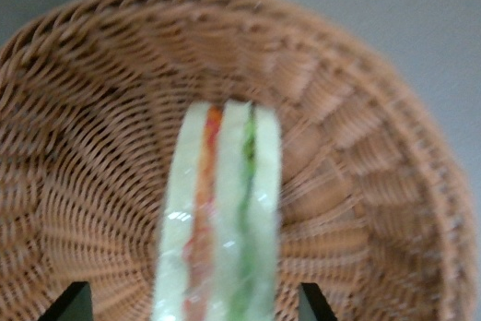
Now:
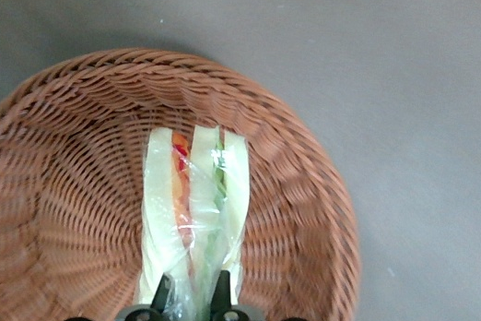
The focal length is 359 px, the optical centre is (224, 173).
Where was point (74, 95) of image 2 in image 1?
[88, 50]
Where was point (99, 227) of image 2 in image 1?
[116, 225]
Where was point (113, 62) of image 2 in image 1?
[145, 2]
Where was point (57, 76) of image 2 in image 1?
[66, 20]
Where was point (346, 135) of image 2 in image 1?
[448, 118]
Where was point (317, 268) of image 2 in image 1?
[405, 296]
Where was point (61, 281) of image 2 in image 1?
hidden
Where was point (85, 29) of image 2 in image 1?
out of view
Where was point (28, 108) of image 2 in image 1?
[26, 66]
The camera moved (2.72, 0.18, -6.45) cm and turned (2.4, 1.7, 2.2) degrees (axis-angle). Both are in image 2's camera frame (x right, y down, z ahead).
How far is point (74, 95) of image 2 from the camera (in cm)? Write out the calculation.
In image 1: (88, 50)
Lens distortion: small
With the camera's turn undone = (88, 50) rotated by (-2.4, -1.7, -2.2) degrees = (73, 71)
Disparity in y = 71 − 95 = -24 px
Pixels from centre = 71 − 173 = -102 px
Depth = (focal length × move down − pixels from centre × move ahead) / disparity = (359 × 0.18 − (-102) × (-6.45)) / (-24) = (64.62 − 657.9) / (-24) = -593.28 / (-24) = 24.7 cm
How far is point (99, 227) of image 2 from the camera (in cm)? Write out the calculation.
In image 1: (116, 225)
Lens distortion: small
With the camera's turn undone = (116, 225) rotated by (-2.4, -1.7, -2.2) degrees = (106, 245)
Disparity in y = 245 − 227 = 18 px
Pixels from centre = 245 − 173 = 72 px
Depth = (focal length × move down − pixels from centre × move ahead) / disparity = (359 × 0.18 − 72 × (-6.45)) / 18 = (64.62 − (-464.4)) / 18 = 529.02 / 18 = 29.4 cm
